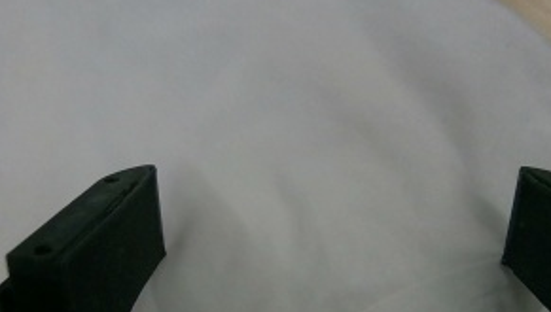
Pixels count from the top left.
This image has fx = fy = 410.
range to the surface at (417,311):
10.1 cm
which farther the surface at (320,277) or the surface at (284,55):
the surface at (284,55)
the surface at (421,280) camera depth:
10.4 cm
